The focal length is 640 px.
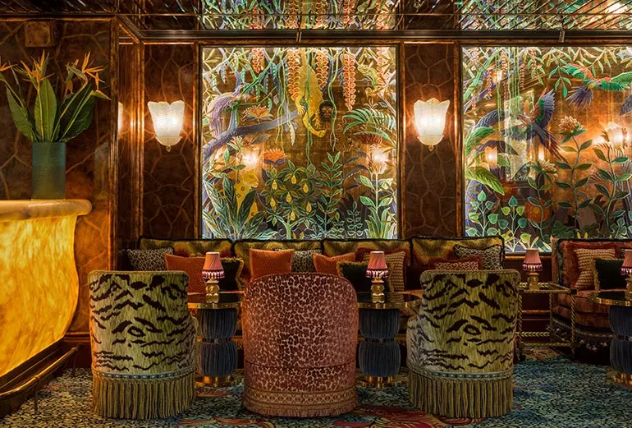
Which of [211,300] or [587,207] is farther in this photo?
[587,207]

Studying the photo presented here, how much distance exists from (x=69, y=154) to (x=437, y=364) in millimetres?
3520

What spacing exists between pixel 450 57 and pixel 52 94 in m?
3.87

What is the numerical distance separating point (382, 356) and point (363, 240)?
1784mm

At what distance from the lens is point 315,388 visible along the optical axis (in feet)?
12.4

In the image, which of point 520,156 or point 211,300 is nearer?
point 211,300

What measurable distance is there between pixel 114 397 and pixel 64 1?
11.1 ft

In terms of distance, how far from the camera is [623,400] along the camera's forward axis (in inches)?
169

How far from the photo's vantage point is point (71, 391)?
4.55m

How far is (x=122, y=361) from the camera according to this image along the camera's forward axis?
3.85m

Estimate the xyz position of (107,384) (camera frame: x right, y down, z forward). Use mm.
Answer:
(-1273, 1040, 3898)

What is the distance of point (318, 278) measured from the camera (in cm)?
372

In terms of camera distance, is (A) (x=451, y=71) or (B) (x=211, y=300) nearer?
(B) (x=211, y=300)

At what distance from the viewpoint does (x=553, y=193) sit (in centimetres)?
671

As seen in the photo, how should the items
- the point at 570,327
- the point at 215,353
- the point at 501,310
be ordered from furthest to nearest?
the point at 570,327
the point at 215,353
the point at 501,310

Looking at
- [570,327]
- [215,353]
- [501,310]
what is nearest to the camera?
[501,310]

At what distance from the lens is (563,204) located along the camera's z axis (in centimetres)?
671

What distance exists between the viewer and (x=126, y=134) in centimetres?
605

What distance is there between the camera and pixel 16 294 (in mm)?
3951

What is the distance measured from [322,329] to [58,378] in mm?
2426

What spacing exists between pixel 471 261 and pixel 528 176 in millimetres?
1539

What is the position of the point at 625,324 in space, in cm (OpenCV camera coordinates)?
(228, 81, 470)

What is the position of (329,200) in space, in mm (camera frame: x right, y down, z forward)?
(141, -136, 6613)
